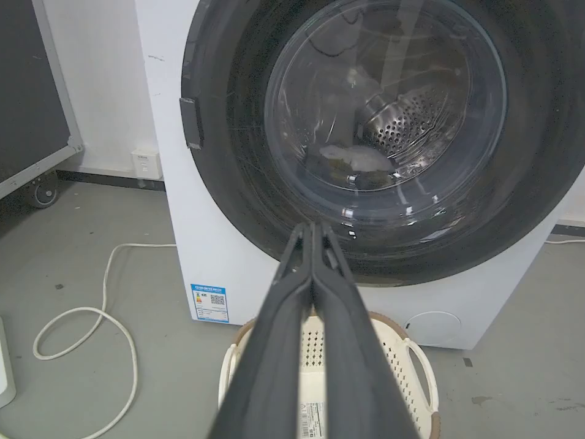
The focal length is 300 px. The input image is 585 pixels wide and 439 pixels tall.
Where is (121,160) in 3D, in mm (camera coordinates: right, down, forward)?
(-623, -214, 1130)

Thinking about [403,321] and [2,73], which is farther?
[2,73]

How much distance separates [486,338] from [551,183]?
0.493m

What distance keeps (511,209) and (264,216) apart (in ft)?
1.100

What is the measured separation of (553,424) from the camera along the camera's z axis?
516 millimetres

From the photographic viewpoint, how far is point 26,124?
0.878m

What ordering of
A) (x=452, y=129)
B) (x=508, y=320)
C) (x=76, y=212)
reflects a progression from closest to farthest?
(x=452, y=129) < (x=508, y=320) < (x=76, y=212)

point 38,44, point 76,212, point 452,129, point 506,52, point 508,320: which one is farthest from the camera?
point 76,212

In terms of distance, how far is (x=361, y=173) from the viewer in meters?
0.454

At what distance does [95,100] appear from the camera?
3.314 ft

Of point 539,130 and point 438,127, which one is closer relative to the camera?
point 539,130

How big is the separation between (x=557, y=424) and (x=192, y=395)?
69.6cm

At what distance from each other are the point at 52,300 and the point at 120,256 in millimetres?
180

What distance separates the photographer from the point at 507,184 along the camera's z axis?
13.92 inches

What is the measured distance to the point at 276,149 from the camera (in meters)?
0.438

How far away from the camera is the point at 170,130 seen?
0.421 meters

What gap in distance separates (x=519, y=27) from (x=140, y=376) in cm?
78.8

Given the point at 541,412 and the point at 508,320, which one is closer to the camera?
the point at 541,412

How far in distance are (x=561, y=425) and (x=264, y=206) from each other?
0.696 meters

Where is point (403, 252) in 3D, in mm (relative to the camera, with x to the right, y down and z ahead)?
(163, 50, 431)

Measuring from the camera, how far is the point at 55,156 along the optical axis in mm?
1001

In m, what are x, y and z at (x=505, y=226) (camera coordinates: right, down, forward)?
(0.283, 0.010, 0.376)

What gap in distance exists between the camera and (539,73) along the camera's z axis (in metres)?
0.291
